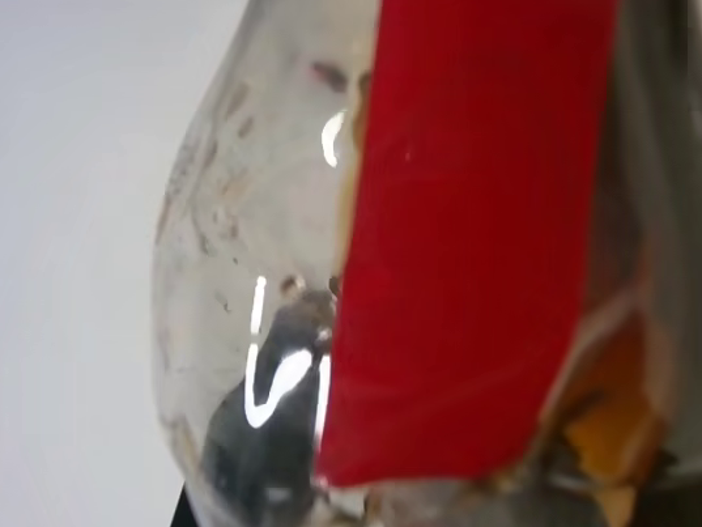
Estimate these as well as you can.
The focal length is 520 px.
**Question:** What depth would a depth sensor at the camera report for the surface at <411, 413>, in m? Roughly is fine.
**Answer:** 0.11

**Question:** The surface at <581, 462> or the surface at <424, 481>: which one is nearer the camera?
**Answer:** surface at <424, 481>

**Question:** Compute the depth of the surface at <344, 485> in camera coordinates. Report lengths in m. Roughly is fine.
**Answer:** 0.06

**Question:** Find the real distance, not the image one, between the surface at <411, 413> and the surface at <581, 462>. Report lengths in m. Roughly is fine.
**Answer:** 0.06

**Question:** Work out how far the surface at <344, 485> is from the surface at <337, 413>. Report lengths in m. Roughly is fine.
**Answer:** 0.03

